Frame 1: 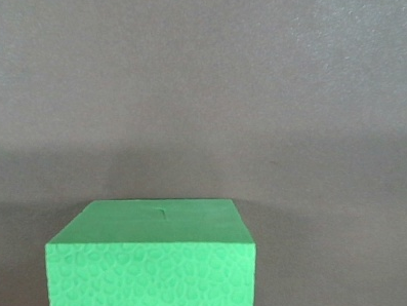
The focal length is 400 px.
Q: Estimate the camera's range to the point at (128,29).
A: roughly 0.164 meters
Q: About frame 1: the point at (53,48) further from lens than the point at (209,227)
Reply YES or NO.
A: YES
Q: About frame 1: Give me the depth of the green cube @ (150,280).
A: roughly 0.112 meters
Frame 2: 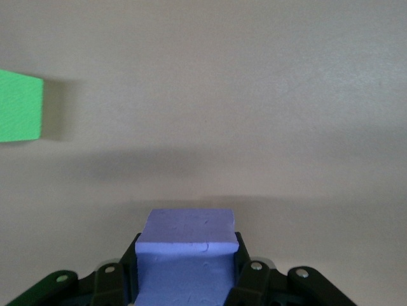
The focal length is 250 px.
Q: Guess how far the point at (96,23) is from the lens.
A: roughly 0.227 meters
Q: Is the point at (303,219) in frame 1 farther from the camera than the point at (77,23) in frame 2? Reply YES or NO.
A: NO
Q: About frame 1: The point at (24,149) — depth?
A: roughly 0.170 meters
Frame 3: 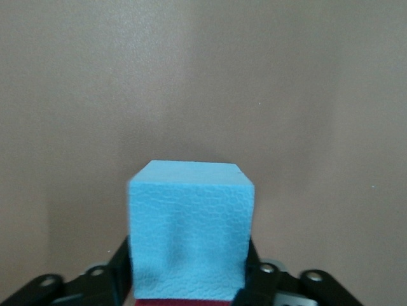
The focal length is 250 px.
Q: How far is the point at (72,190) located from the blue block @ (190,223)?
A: roughly 0.101 meters
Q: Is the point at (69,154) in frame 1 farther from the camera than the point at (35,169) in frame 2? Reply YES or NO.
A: NO
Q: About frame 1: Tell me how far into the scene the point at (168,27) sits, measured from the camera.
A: roughly 0.165 meters
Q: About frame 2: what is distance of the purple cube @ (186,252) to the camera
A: roughly 0.125 meters
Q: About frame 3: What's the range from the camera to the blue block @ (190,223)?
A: roughly 0.118 meters
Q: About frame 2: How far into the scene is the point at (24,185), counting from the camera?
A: roughly 0.254 meters
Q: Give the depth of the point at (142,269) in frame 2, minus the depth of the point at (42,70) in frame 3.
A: -0.036 meters
